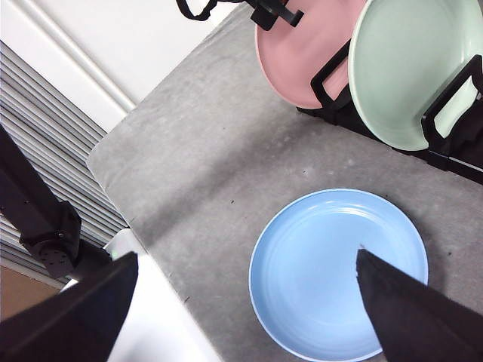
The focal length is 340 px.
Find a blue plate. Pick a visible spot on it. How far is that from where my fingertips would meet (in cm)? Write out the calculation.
Where the fingertips would meet: at (250, 261), depth ≈ 12.3 cm
Blue plate: at (324, 280), depth ≈ 39.3 cm
Forward = object depth - fingertip depth = 39.3 - 12.3 = 27.0 cm
Right of the fingertips ≈ 8.8 cm
Down from the fingertips ≈ 8.6 cm
Total distance = √(forward² + right² + down²) = √(27.0² + 8.8² + 8.6²) = 29.7 cm
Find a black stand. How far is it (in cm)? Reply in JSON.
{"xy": [45, 227], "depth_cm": 46.7}
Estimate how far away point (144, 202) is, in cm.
64.3
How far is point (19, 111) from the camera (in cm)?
131.6
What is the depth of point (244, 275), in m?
0.454
